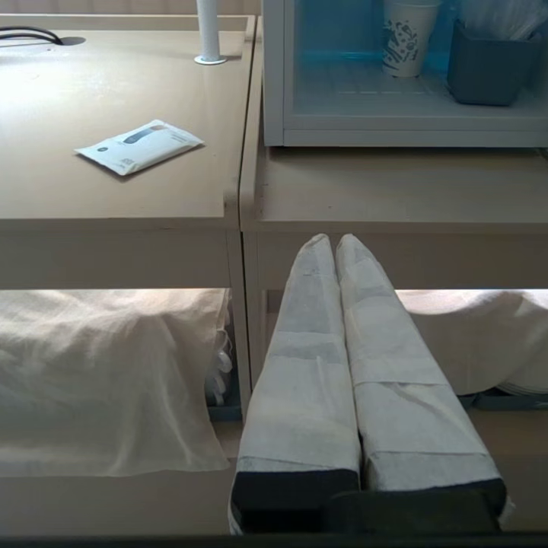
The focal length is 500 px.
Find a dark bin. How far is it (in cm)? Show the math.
Pixel: (492, 63)
Opposite edges: (450, 60), (529, 73)
Size in the image = sqrt((529 - 450)^2 + (73 - 60)^2) = 80 px
Physical size: about 8.9 cm
Depth = focal length * physical size / size in the image = 500 * 8.9 / 80 = 55.6 cm
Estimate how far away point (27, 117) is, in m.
0.681
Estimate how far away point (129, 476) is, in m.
0.864
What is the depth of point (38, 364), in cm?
80.5
